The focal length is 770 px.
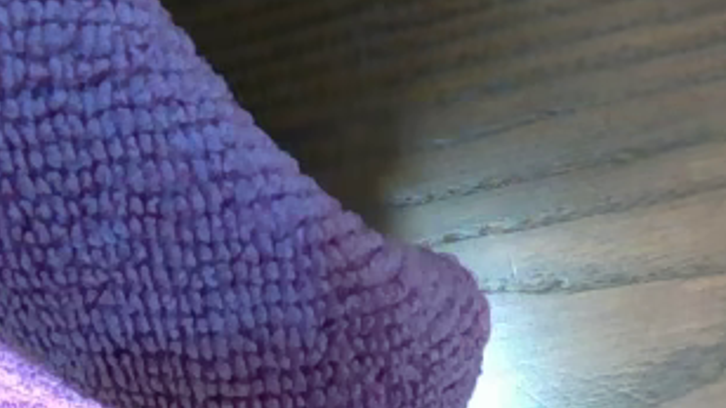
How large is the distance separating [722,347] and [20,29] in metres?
0.122

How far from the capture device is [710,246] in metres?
0.128

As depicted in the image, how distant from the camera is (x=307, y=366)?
0.086m

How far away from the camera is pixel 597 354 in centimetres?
13.6

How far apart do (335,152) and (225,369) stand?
0.048 meters

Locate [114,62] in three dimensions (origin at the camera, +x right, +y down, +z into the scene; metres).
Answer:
(-0.028, -0.016, 0.087)

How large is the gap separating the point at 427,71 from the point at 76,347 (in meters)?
0.065

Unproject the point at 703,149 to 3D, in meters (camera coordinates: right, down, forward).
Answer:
(0.055, -0.009, 0.122)

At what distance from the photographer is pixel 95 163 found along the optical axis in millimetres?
86

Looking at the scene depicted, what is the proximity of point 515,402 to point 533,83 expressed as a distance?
0.059 metres

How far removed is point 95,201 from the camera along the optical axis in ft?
0.282

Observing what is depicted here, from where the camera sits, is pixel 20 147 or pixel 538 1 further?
pixel 538 1

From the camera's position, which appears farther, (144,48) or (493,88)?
(493,88)

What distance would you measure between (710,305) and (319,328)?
7.9 centimetres

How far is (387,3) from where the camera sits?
11.6cm

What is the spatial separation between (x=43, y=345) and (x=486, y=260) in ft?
0.234

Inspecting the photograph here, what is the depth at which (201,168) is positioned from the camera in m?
0.087

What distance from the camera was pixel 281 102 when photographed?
0.401 ft

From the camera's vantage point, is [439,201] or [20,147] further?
[439,201]

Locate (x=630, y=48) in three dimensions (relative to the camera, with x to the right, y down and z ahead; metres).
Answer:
(0.041, -0.024, 0.117)

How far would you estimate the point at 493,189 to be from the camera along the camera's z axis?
0.126 meters
